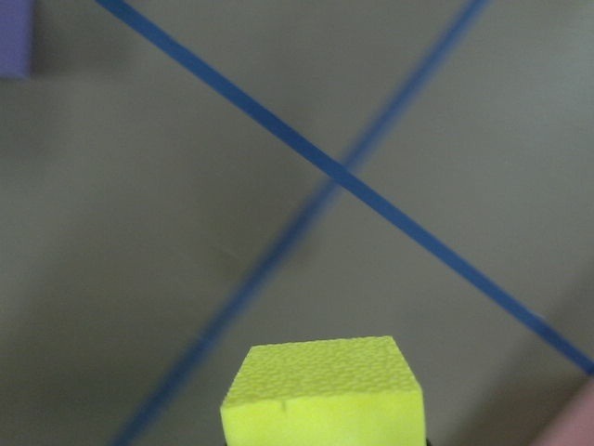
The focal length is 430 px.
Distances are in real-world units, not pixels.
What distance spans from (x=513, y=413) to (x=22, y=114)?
36.6 cm

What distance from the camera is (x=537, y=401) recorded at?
29.7 cm

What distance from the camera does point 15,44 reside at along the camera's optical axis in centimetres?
23.9

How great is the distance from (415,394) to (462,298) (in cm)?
19.1

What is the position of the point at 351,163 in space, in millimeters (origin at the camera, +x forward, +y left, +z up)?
(272, -34, 38)

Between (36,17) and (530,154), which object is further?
(530,154)

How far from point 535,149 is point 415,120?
81mm

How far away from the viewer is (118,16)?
0.252 m

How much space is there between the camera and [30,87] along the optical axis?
0.249 m

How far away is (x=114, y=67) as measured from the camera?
25.5cm

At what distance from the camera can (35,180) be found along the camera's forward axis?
0.250 m

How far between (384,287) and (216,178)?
0.125 meters

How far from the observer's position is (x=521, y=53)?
0.273 meters

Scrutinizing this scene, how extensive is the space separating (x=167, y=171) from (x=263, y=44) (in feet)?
0.312

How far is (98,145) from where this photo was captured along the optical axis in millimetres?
253

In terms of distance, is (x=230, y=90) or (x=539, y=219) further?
(x=539, y=219)

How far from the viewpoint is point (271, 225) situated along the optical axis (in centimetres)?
26.5

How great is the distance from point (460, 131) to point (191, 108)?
16.8cm

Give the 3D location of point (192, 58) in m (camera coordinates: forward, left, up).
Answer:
(0.256, 0.062, 0.099)

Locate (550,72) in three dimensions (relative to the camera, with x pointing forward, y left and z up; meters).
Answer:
(0.275, -0.163, 0.097)
